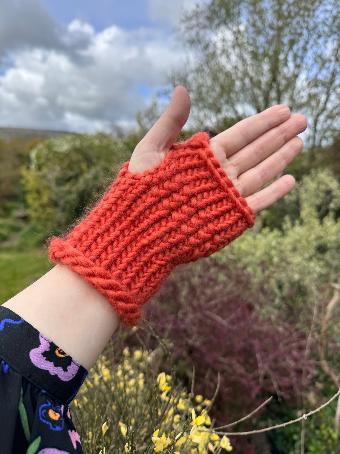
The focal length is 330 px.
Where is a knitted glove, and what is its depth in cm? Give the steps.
Pixel: (154, 227)
Opposite edges: (84, 278), (225, 174)
Size in the image = √((225 − 84)² + (278 − 174)²) = 175 px
Real size ≈ 15.5 cm
Distance from the camera = focal length × real size ÷ size in the image = 330 × 15.5 ÷ 175 = 29.2 cm
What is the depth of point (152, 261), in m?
0.284
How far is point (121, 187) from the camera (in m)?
0.291
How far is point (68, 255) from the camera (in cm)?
26.0
